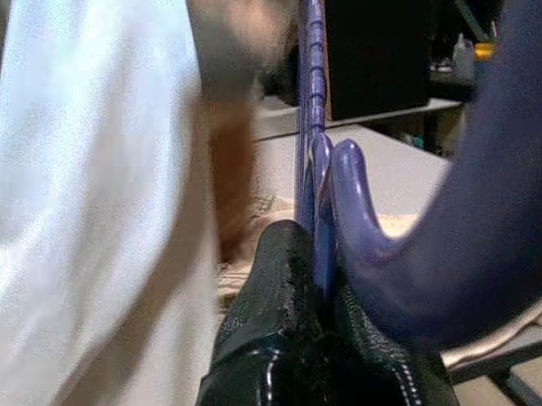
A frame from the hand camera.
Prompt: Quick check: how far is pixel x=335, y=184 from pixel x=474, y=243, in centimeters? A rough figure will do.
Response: The segment joining pixel x=335, y=184 and pixel x=474, y=243 has a length of 3 cm.

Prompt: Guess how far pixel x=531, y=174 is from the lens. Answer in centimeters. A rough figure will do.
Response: Pixel x=531, y=174 appears at a camera distance of 4 cm.

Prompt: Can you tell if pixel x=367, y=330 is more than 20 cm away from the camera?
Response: no

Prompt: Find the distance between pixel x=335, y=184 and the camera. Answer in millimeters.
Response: The estimated depth of pixel x=335, y=184 from the camera is 71 mm.

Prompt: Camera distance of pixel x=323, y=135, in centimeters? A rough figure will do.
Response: Pixel x=323, y=135 has a depth from the camera of 11 cm.

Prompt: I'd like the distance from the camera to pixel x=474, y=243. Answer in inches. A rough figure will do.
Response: From the lens, pixel x=474, y=243 is about 2 in away.

